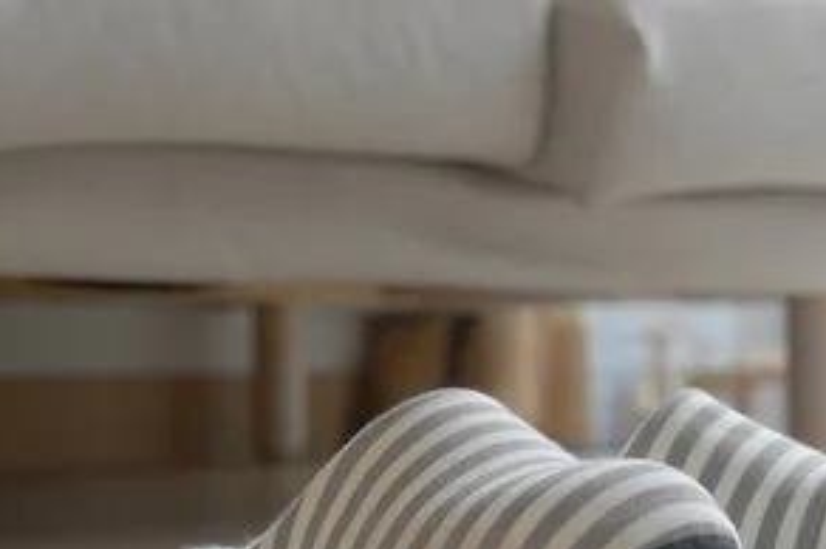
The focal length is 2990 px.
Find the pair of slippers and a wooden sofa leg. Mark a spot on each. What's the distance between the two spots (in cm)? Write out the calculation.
Pair of slippers: pixel (586, 541), depth ~ 111.7 cm
Wooden sofa leg: pixel (281, 383), depth ~ 286.1 cm
Offset across the image ~ 20.2 cm
Depth offset = 286.1 - 111.7 = 174.4 cm
Distance = sqrt(offset across the image**2 + depth offset**2) = sqrt(20.2**2 + 174.4**2) = 175.6 cm
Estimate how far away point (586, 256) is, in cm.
183.2
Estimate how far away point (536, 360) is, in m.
3.084
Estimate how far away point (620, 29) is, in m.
1.707
